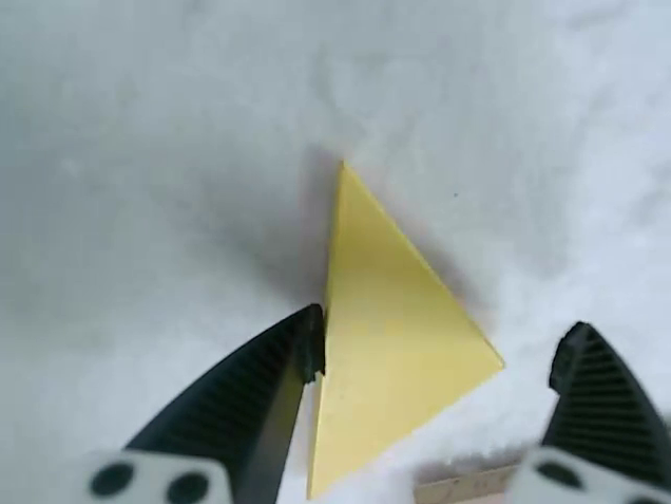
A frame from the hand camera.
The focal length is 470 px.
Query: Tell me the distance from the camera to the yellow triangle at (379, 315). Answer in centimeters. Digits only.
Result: 12.7
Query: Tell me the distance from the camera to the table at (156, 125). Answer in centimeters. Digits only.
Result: 11.4
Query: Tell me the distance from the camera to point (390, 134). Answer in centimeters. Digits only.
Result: 12.0
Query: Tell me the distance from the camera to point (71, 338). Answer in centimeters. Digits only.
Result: 12.8
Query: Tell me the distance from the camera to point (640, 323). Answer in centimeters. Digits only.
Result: 14.4
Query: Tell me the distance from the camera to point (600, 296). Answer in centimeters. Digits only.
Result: 14.0
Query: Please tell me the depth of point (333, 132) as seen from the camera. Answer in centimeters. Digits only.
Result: 11.9
